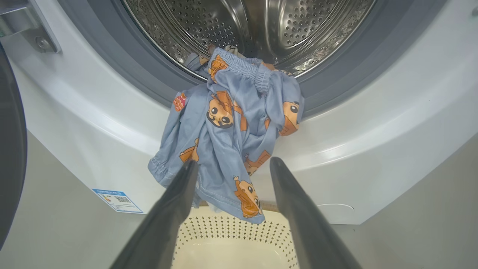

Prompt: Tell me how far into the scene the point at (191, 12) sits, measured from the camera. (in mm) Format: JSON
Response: {"estimate_mm": 452}

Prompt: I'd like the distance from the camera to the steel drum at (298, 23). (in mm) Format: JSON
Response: {"estimate_mm": 457}

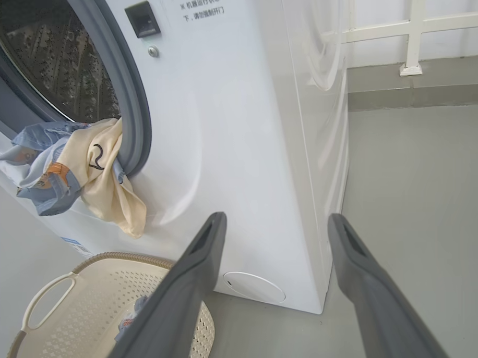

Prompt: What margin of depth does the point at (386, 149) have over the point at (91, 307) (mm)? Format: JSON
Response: {"estimate_mm": 132}

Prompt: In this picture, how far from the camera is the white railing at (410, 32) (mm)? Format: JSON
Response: {"estimate_mm": 699}

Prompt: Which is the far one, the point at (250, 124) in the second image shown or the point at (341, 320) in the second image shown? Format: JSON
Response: {"estimate": "point at (341, 320) in the second image shown"}

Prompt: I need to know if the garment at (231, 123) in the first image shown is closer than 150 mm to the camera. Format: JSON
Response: {"estimate": false}

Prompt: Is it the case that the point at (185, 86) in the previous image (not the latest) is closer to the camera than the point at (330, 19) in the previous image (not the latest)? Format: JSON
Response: {"estimate": true}

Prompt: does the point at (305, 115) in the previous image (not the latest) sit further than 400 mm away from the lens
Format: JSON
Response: {"estimate": false}

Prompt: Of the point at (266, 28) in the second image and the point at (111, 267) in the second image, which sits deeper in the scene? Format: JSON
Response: {"estimate": "point at (111, 267) in the second image"}

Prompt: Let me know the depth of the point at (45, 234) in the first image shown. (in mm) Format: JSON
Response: {"estimate_mm": 401}

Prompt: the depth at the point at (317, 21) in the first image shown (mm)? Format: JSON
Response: {"estimate_mm": 451}

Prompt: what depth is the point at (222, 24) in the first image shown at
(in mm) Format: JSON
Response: {"estimate_mm": 467}

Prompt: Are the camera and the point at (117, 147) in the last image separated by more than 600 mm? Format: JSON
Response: {"estimate": false}

